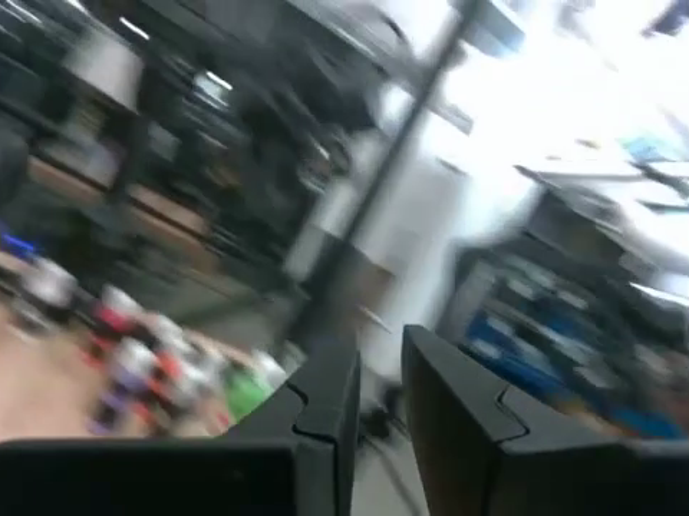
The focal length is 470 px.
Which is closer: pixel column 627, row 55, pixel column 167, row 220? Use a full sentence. Between pixel column 627, row 55 and pixel column 167, row 220, the one that comes first in depth is pixel column 167, row 220.
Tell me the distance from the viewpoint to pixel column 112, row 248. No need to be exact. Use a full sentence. Along the camera's viewing axis, pixel column 112, row 248 is 0.7m out.
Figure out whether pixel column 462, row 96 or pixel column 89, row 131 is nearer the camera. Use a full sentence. Between pixel column 89, row 131 and pixel column 462, row 96, the lens is nearest to pixel column 89, row 131.
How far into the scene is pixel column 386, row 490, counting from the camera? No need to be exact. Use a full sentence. Along the camera's viewing axis, pixel column 386, row 490 is 2.6m out.
